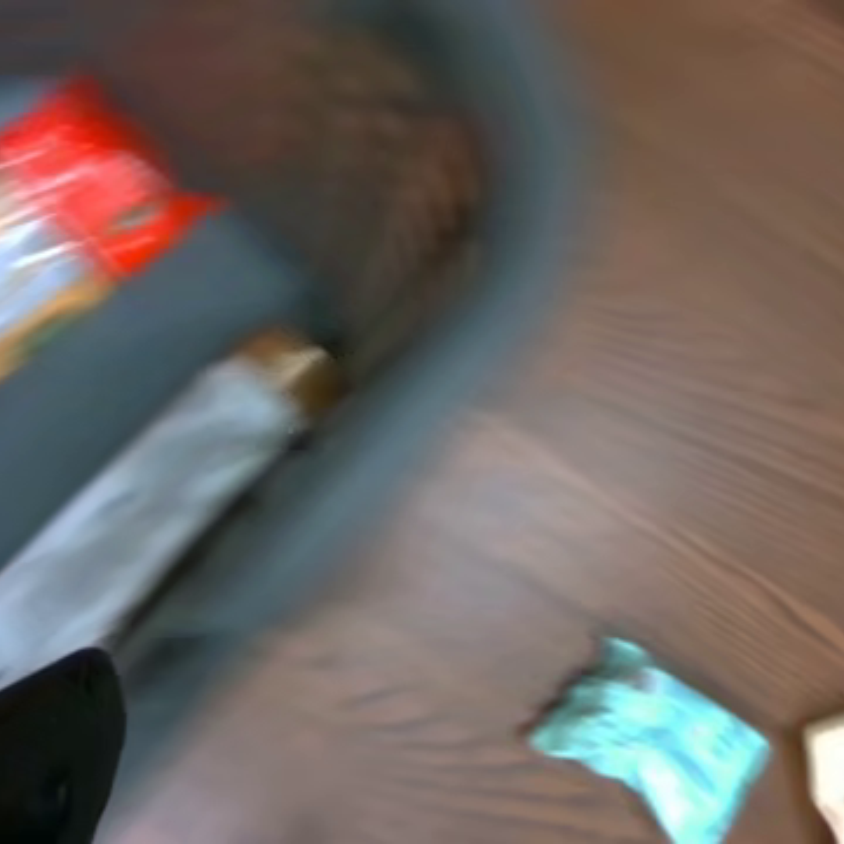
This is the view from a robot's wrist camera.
### What's the camera depth reading for the teal packet? A rough figure will do.
42cm

### Figure out whether the dark grey basket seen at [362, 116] lies left or right of the hand.
Left

### Could you work out how far sideways the hand needs to shift to line up with the teal packet? A rough figure will do.
7cm right

### In the tool frame, what's the up-or-down component of the offset to the teal packet from the tool axis? A rough figure will do.
27cm down

### Would moving the gripper 30cm in its pointing direction leave it still before the dark grey basket? True or false?
True

### What vertical correction in the tool frame aligns the tool tip with the dark grey basket? A rough figure will do.
4cm up

